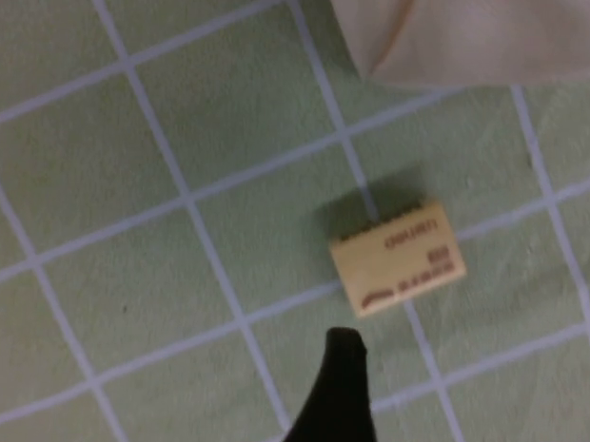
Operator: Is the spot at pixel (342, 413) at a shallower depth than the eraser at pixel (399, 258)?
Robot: yes
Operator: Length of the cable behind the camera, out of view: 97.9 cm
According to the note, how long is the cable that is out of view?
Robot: 97.9 cm
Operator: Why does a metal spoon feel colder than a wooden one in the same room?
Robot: Metal conducts heat away from your hand faster than wood does.
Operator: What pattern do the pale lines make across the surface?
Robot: They cross each other to form a grid of squares.
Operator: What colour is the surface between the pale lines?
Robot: Dull green
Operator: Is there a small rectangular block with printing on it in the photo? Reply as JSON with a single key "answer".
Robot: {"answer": "yes"}
